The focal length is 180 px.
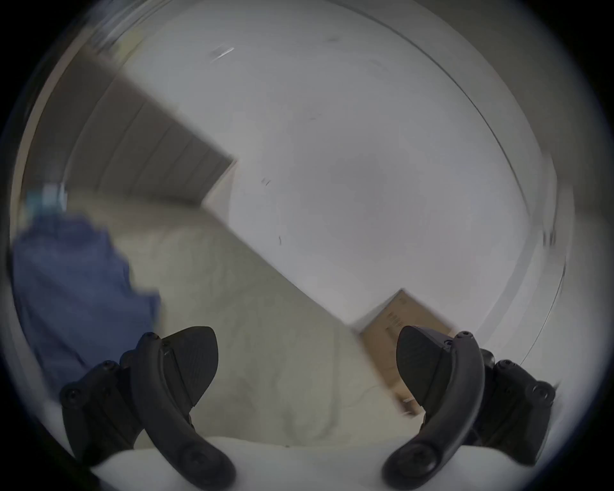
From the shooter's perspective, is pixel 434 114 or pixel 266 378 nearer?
pixel 266 378

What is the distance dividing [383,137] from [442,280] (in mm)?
1216

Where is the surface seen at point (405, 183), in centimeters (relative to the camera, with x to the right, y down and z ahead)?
(69.8, -44.6, 112.4)

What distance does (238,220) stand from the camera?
115.2 cm

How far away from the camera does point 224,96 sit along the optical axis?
39.48 inches

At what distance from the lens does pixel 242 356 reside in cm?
39.0

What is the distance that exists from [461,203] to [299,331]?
1.538 m

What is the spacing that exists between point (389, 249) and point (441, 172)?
0.765 m

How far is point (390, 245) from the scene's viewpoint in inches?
46.90

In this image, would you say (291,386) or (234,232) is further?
(234,232)

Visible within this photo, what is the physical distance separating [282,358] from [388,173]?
4.062 ft

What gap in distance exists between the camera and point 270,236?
1.173 meters

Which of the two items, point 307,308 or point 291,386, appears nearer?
point 291,386

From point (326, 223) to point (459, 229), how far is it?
3.728 feet

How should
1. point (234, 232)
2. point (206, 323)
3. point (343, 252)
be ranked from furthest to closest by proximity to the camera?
point (343, 252), point (234, 232), point (206, 323)

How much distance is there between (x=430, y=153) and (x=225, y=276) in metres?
1.567

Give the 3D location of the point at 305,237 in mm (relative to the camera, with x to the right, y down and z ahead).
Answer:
(-13, -58, 1179)

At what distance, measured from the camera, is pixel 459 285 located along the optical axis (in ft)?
4.034

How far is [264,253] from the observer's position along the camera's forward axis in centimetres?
118.8

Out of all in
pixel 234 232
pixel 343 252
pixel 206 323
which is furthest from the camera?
pixel 343 252

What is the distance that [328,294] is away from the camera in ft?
4.059

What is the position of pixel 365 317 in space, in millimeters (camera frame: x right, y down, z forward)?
(444, 543, 1274)

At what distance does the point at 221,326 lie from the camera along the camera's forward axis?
41.1cm
